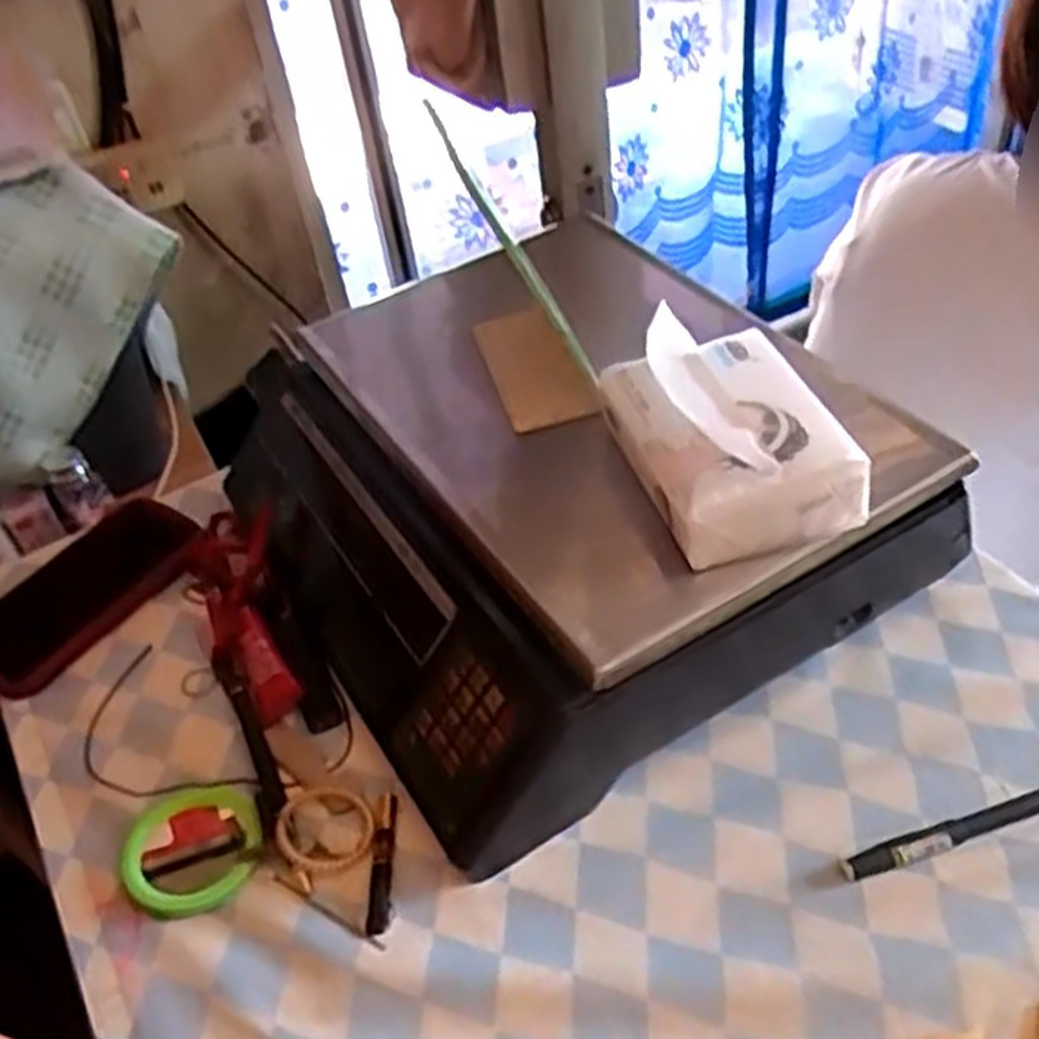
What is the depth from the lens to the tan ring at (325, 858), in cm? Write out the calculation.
Edge pixels: (275, 830), (375, 830)
True span across the line of sight ~ 4.9 cm
Apparent span = 375 - 275 = 100 px
Focal length ~ 1030 px
Depth = focal length * true span / apparent span = 1030 * 4.9 / 100 = 50.5 cm
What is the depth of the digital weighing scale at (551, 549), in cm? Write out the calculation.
Edge pixels: (419, 809), (973, 455)
True span across the line of sight ~ 38.9 cm
Apparent span = sqrt((973 - 419)**2 + (809 - 455)**2) = 657 px
Depth = focal length * true span / apparent span = 1030 * 38.9 / 657 = 61.0 cm
